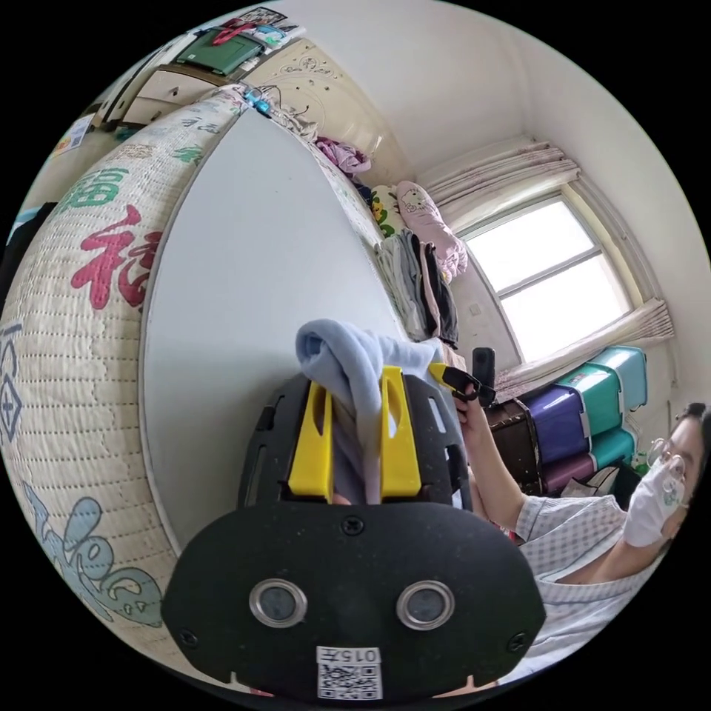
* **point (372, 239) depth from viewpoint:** 84.1 cm
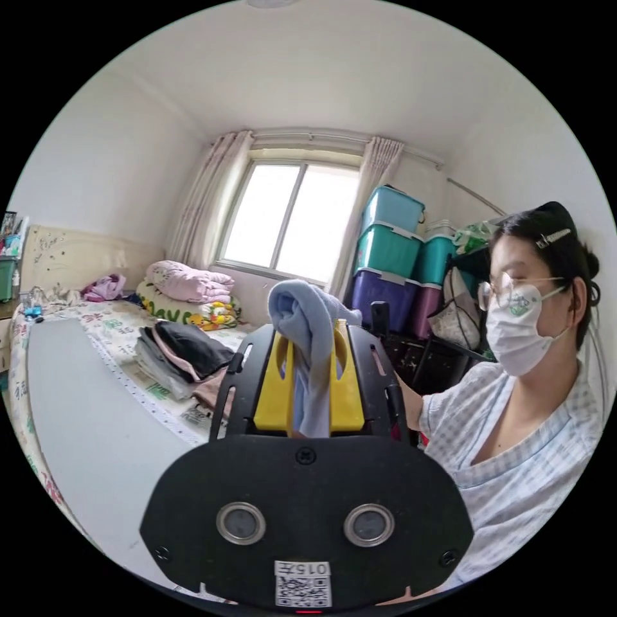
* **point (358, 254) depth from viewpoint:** 149.9 cm
